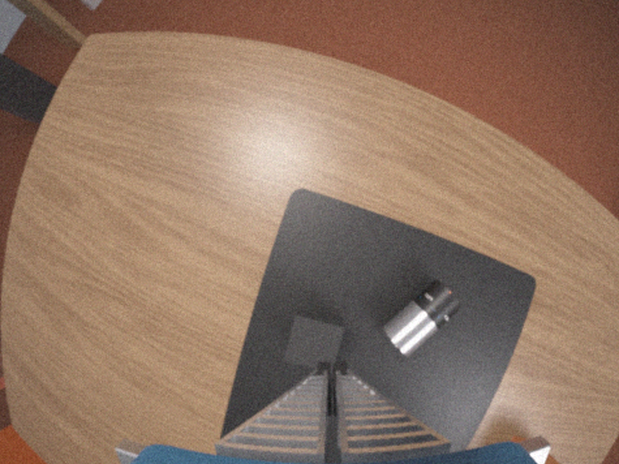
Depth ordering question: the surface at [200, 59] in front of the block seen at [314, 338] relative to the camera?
no

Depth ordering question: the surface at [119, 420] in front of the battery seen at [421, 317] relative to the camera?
no

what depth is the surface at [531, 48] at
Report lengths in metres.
1.145

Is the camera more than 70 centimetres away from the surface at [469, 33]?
yes

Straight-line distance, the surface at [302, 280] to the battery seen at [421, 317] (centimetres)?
10.3

